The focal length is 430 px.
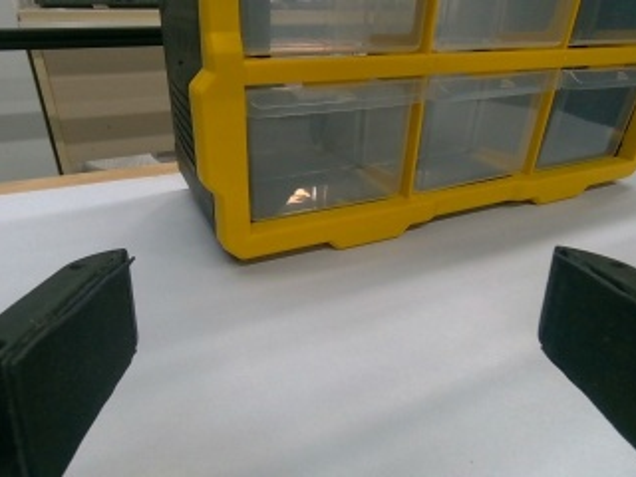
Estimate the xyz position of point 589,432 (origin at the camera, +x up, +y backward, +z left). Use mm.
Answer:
(-77, -177, -107)

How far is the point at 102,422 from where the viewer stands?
0.545 ft

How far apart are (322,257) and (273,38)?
13.4cm

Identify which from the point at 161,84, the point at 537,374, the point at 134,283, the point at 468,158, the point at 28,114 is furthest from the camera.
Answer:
the point at 161,84

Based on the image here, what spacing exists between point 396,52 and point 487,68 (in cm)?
7.0

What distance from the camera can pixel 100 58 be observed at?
1.183 m

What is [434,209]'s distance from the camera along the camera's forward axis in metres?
0.320

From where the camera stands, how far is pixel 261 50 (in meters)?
0.221

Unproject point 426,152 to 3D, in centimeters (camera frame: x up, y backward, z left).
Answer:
(6.0, -30.7, -7.5)

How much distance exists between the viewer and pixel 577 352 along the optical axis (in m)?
0.088

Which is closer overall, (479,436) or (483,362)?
(479,436)

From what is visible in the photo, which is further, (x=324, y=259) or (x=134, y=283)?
(x=324, y=259)

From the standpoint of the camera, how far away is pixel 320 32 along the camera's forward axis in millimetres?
233

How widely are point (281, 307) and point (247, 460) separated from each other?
0.303ft

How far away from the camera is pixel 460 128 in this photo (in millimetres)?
313

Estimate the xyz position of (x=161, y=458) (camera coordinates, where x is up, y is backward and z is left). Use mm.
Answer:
(-81, -155, 58)

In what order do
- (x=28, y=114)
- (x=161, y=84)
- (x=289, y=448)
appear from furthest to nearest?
(x=161, y=84) → (x=28, y=114) → (x=289, y=448)

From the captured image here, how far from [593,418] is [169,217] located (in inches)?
11.22

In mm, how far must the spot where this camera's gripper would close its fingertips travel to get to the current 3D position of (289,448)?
88

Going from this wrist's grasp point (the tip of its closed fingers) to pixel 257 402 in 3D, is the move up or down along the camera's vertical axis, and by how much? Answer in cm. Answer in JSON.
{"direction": "down", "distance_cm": 6.1}

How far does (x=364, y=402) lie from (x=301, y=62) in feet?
0.559

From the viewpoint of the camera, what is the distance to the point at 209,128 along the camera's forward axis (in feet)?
0.709

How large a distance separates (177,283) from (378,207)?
0.140 metres

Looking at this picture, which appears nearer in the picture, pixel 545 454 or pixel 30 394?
pixel 30 394

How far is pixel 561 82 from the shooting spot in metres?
0.318

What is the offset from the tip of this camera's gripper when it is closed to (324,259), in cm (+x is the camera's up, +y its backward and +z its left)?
(-0.6, -17.0, -0.2)

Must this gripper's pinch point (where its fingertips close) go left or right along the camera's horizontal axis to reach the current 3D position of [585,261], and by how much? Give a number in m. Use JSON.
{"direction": "right", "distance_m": 0.049}
